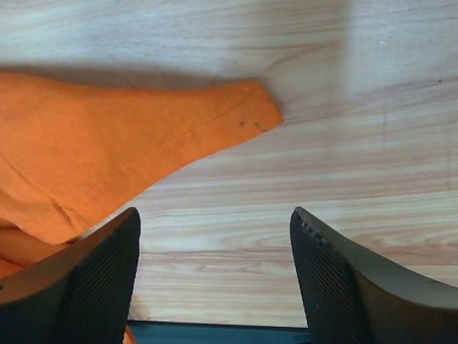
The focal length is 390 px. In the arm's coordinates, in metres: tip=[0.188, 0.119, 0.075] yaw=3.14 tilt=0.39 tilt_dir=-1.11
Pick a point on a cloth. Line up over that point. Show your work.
Cloth: pixel (16, 161)
Spot straight below the gripper: (237, 148)
Error right in the picture ~ -0.114 m
Error up in the picture ~ -0.010 m
Picture right, in the arm's axes = (cos(yaw), sin(yaw)) = (cos(3.14), sin(3.14)) = (-1.000, 0.002)
Picture up, in the arm's axes = (-sin(yaw), cos(yaw)) = (-0.002, -1.000)
Move = error right * picture right + error up * picture up = -0.114 * (-1.000, 0.002) + (-0.010) * (-0.002, -1.000) = (0.114, 0.010) m
Target = tip + move = (0.188, 0.119) + (0.114, 0.010) = (0.302, 0.129) m
Length of the move = sqrt(0.114**2 + 0.010**2) = 0.114 m
Lined up to begin with (within 0.02 m)? 0.114 >= 0.02, so no
